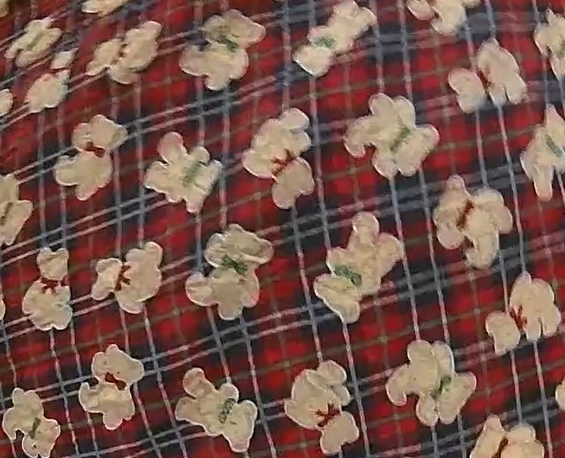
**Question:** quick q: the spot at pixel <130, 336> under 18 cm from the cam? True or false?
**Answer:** false

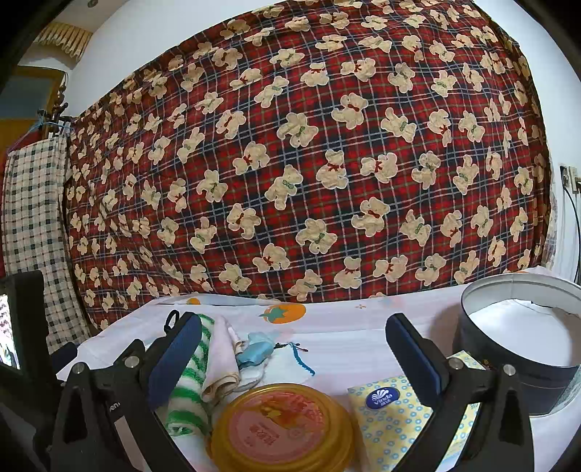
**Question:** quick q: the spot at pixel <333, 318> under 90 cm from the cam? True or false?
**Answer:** true

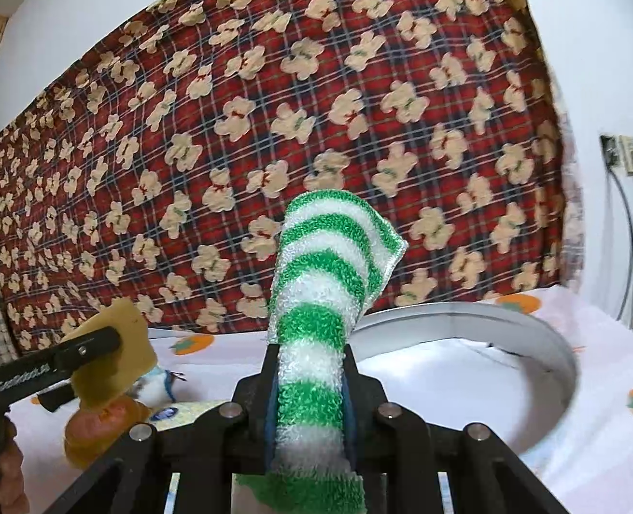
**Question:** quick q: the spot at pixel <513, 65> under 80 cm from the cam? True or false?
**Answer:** true

